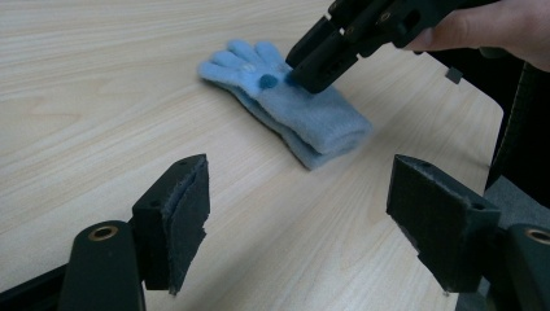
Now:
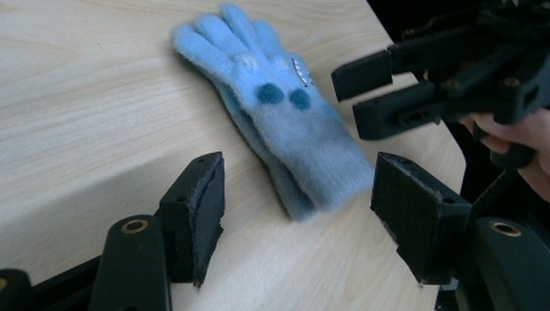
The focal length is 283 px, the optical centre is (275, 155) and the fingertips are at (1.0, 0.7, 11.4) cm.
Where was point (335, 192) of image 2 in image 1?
[326, 135]
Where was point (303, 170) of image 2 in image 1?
[301, 126]
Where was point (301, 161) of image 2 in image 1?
[298, 120]
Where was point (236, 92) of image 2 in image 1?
[243, 88]
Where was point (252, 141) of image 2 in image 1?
[265, 120]
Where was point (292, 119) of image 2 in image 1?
[288, 95]
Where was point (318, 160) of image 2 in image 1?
[311, 116]
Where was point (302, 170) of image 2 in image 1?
[301, 126]
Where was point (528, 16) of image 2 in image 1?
out of view
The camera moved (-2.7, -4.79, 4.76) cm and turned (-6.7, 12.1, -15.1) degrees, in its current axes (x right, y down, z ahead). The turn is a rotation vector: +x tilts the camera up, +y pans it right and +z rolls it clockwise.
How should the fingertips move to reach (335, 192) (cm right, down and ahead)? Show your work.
In image 1: (326, 135)
Lens distortion: small
Without the rotation = (326, 135) rotated by (6.7, -12.1, 15.1) degrees = (274, 108)
Parallax in y = 108 - 192 = -84 px
Pixels from centre = 108 - 155 = -47 px
Depth = (focal length · move down - pixels from centre · move ahead) / parallax = (283 · (-4.79) - (-47) · 4.76) / (-84) = (-1355.57 - (-223.72)) / (-84) = -1131.85 / (-84) = 13.5 cm
Right of the camera = (x - centre x) · depth / focal length = (335 - 275) · 13.5 / 283 = 2.9 cm
Down from the camera = (y - centre y) · depth / focal length = (192 - 155) · 13.5 / 283 = 1.8 cm
Offset = (right, down, depth) - fingertips = (2.9, 1.8, 13.5) - (1.0, 0.7, 11.4) = (1.9, 1.1, 2.1) cm
If I closed now, would that point be between the fingertips? no
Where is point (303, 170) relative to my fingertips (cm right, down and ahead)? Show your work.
In image 1: (301, 126)
Lens distortion: small
Without the rotation = (301, 126) rotated by (6.7, -12.1, 15.1) degrees = (253, 92)
Parallax in y = 92 - 170 = -78 px
Pixels from centre = 92 - 155 = -63 px
Depth = (focal length · move down - pixels from centre · move ahead) / parallax = (283 · (-4.79) - (-63) · 4.76) / (-78) = (-1355.57 - (-299.88)) / (-78) = -1055.69 / (-78) = 13.5 cm
Right of the camera = (x - centre x) · depth / focal length = (303 - 275) · 13.5 / 283 = 1.3 cm
Down from the camera = (y - centre y) · depth / focal length = (170 - 155) · 13.5 / 283 = 0.7 cm
Offset = (right, down, depth) - fingertips = (1.3, 0.7, 13.5) - (1.0, 0.7, 11.4) = (0.3, 0.0, 2.1) cm
If I closed now, would that point be between the fingertips? no
